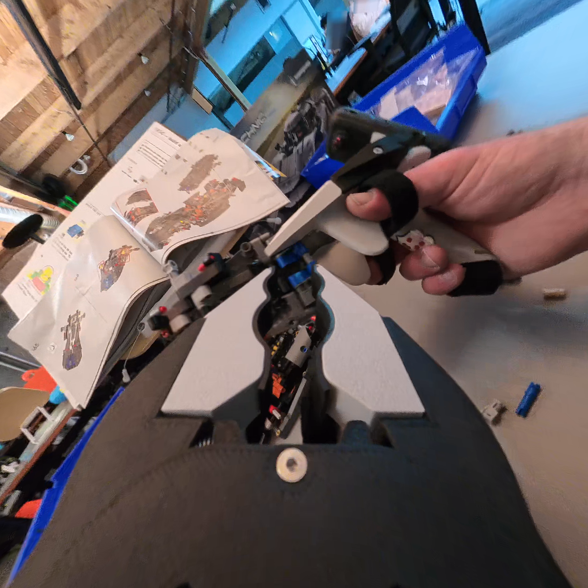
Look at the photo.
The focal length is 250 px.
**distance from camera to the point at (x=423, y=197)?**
6.1 inches

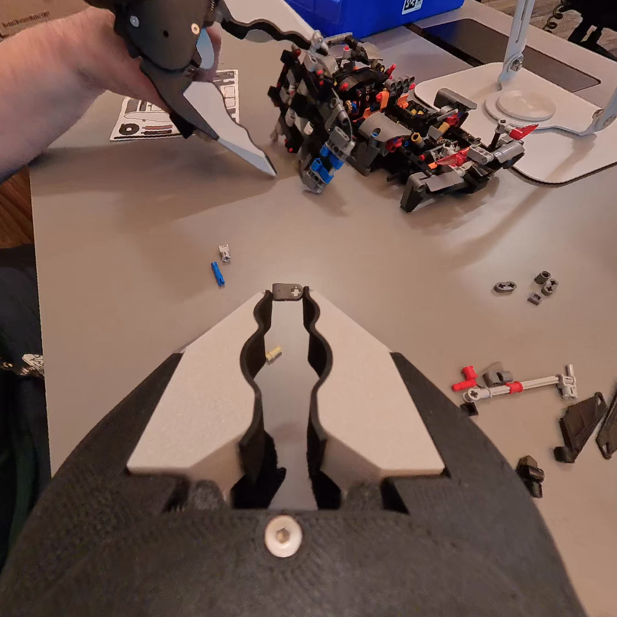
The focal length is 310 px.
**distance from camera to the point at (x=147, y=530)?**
1.8 inches

